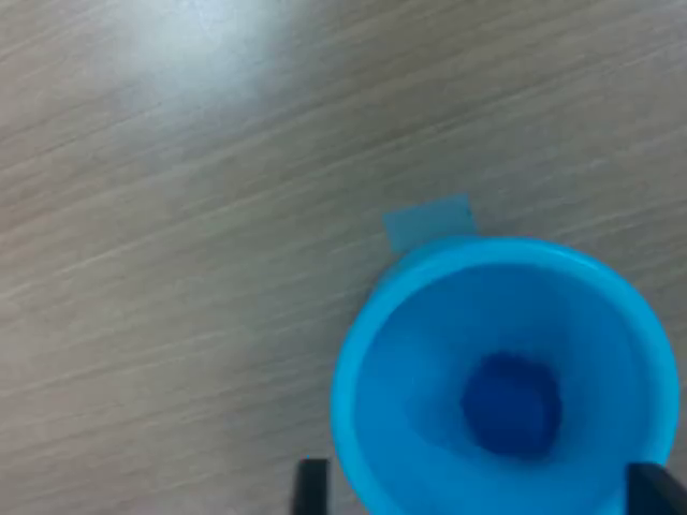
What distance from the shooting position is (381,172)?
0.253 meters

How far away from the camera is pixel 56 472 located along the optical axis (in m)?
0.280

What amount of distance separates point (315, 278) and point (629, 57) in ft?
0.470

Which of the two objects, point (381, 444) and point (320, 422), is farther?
point (320, 422)

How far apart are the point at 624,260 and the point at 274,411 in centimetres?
15.2

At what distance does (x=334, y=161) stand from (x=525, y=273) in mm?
83

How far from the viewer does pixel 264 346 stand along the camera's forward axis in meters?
0.267

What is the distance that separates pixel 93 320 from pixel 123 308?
0.044ft

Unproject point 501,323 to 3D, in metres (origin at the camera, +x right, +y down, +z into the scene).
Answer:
(0.062, 0.025, 0.256)

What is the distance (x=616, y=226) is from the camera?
10.01 inches

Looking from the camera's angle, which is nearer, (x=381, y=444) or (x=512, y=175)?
(x=381, y=444)

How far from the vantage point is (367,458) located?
0.663 feet

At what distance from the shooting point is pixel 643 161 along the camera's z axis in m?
0.250

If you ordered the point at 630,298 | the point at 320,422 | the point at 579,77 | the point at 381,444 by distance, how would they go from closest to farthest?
1. the point at 630,298
2. the point at 381,444
3. the point at 579,77
4. the point at 320,422

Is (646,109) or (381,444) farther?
(646,109)

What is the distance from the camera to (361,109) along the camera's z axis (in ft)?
0.819

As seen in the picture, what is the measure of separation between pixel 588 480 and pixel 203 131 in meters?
0.183

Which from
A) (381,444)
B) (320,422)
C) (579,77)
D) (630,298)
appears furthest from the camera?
(320,422)

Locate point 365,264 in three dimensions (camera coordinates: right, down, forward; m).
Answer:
(0.009, 0.002, 0.260)

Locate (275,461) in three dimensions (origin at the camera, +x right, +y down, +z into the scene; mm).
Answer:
(-28, 85, 276)

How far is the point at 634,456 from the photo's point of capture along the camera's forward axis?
19.7 centimetres

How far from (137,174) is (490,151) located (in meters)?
0.136

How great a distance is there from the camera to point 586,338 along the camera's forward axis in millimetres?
230
